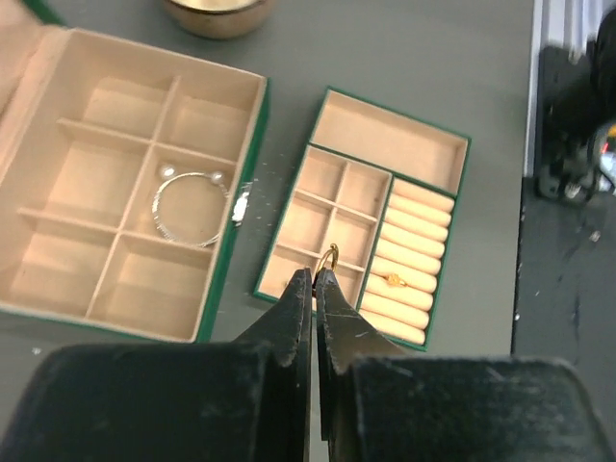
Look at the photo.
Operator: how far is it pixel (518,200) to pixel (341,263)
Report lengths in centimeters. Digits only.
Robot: 20.6
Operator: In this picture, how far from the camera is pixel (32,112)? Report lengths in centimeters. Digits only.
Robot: 28.4
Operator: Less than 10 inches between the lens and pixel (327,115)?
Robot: no
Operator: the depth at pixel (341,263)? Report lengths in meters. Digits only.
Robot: 0.339
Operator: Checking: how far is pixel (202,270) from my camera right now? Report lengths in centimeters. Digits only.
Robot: 32.6
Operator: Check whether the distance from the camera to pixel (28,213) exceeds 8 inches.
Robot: yes
